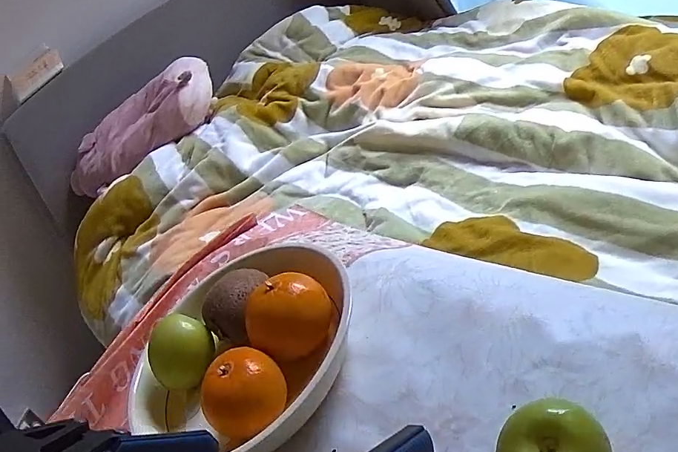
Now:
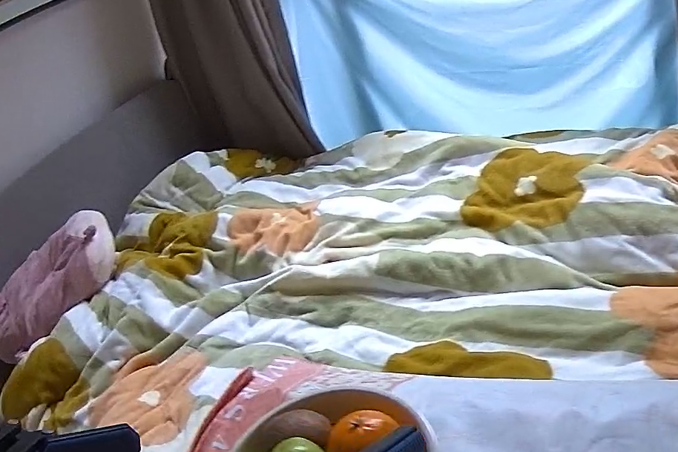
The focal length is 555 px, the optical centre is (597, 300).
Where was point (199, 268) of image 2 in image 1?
[291, 116]
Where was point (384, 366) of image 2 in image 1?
[431, 233]
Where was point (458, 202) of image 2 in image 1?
[565, 74]
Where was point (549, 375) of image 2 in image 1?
[591, 273]
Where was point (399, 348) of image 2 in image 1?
[454, 216]
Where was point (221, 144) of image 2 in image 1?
[347, 1]
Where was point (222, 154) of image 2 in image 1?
[344, 10]
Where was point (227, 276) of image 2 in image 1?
[318, 126]
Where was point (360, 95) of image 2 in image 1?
out of view
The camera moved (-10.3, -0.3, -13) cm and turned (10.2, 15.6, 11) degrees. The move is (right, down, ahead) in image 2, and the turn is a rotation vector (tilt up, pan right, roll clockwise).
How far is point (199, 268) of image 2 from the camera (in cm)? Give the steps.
Same point in image 1: (291, 116)
Lens distortion: too large to triangulate
Depth ≈ 95.8 cm
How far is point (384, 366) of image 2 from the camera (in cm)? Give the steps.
Same point in image 1: (431, 233)
Lens distortion: too large to triangulate
Depth ≈ 78.1 cm
